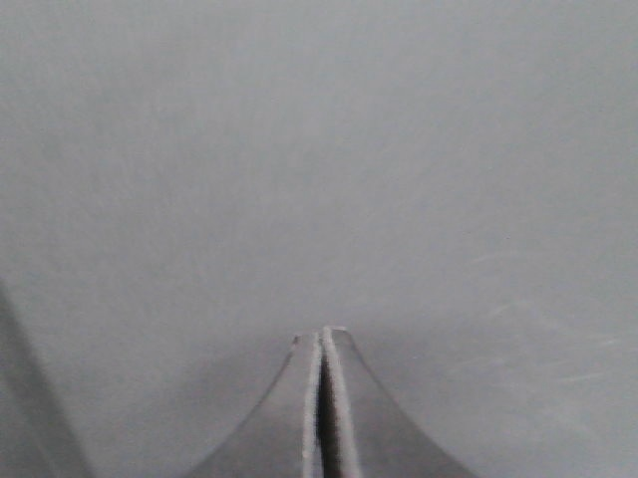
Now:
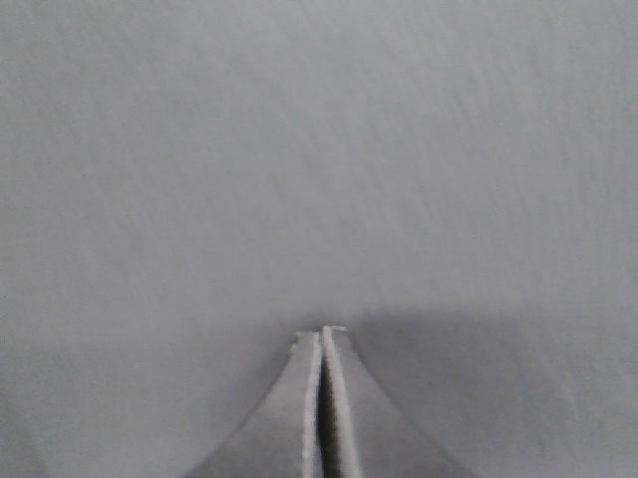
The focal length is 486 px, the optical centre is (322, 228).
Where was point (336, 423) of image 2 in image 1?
on the gripper
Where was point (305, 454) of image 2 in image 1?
on the gripper
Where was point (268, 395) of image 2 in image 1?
on the gripper
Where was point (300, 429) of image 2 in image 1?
on the gripper
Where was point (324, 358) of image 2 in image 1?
on the gripper
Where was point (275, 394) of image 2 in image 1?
on the gripper
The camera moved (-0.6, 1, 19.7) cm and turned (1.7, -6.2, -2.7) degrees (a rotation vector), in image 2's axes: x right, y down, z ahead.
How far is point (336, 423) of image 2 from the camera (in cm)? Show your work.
In image 1: it moves with the camera, so can't triangulate
Depth by eye: about 7.8 cm
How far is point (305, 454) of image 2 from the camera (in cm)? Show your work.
In image 1: it moves with the camera, so can't triangulate
Depth by eye: about 6.6 cm
